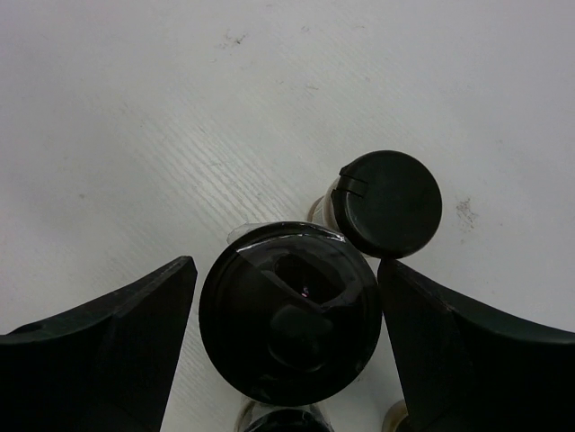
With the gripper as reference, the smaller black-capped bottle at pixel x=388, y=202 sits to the right.
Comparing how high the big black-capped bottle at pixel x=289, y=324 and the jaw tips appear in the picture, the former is lower.
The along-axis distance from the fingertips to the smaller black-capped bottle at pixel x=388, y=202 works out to 0.5 centimeters.
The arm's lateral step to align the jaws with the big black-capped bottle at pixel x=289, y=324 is 0.2 centimeters right.
